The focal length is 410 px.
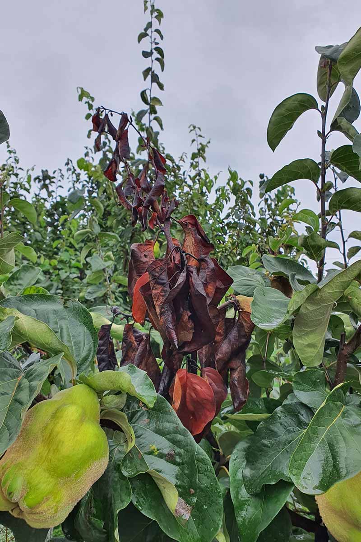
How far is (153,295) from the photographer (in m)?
0.37

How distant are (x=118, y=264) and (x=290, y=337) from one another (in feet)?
6.57

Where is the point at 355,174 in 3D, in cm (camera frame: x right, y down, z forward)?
(21, -11, 49)

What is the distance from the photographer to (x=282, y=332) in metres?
0.43

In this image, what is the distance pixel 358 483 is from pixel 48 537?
364mm

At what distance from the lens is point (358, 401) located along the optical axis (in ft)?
1.19

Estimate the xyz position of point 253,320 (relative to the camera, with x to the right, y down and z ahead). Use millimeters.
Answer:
(64, 43, 364)

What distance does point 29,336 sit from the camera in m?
0.34

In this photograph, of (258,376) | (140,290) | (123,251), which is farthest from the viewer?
(123,251)

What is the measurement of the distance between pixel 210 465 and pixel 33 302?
0.70 feet

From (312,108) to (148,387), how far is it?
15.7 inches

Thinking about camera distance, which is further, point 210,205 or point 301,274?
point 210,205

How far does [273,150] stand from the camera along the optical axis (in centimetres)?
55

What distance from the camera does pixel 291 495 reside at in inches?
22.2

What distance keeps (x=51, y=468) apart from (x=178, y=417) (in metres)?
0.11

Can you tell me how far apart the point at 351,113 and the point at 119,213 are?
4.34 feet

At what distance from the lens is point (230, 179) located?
2.08 meters

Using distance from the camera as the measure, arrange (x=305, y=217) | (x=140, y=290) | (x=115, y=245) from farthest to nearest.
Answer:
(x=115, y=245) > (x=305, y=217) > (x=140, y=290)

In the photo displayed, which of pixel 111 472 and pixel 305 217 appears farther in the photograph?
pixel 305 217

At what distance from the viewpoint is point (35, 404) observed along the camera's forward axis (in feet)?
1.11

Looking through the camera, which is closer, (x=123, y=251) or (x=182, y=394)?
(x=182, y=394)

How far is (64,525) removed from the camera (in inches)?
13.9

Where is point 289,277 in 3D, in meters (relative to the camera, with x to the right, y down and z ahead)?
(0.12, 0.01, 0.44)
